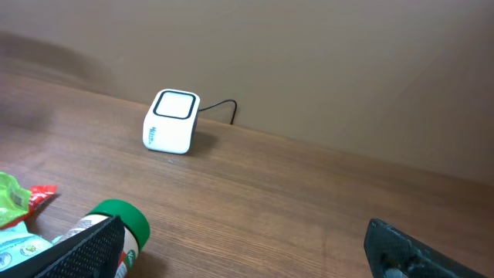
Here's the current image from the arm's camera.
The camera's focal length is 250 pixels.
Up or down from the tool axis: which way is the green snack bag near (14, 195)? In gripper coordinates, the vertical direction toward the green snack bag near (14, 195) is down.
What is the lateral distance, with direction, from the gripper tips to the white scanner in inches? With respect to the gripper tips, the lateral displacement of the white scanner is 5.5 inches to the left.
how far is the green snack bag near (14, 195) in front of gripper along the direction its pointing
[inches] The remaining forward travel before the fingers are even with the green snack bag is 6.3 inches.
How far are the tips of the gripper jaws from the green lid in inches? Measured at the fingertips, my distance to the green lid is 7.9 inches.
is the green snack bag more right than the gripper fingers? no
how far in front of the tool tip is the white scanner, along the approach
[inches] The forward distance from the fingertips along the tool axis to the white scanner is 14.3 inches.
